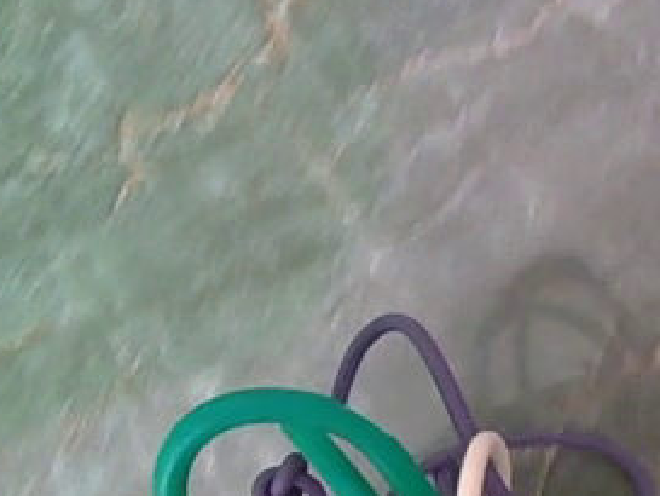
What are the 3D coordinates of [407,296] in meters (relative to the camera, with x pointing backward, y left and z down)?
(-0.129, -0.011, 0.007)

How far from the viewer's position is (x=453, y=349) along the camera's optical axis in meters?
0.126

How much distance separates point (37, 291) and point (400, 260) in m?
0.064

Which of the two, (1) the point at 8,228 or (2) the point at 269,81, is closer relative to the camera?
(2) the point at 269,81

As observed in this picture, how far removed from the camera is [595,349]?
0.116m

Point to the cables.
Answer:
(417, 494)

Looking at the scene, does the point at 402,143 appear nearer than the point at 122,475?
Yes

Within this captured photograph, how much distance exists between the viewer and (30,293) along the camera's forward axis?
16.1cm

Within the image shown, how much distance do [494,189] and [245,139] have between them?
3.8cm

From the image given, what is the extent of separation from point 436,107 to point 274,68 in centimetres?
2.5

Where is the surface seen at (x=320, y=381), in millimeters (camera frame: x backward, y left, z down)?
(-137, 1, 19)

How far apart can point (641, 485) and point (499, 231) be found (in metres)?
0.037

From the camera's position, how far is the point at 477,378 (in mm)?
125

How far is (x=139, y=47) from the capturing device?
0.146 meters

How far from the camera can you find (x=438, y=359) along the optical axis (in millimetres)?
126

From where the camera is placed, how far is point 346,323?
0.438 feet

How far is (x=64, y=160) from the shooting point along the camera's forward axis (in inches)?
6.09

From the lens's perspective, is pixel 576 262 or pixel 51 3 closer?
pixel 576 262
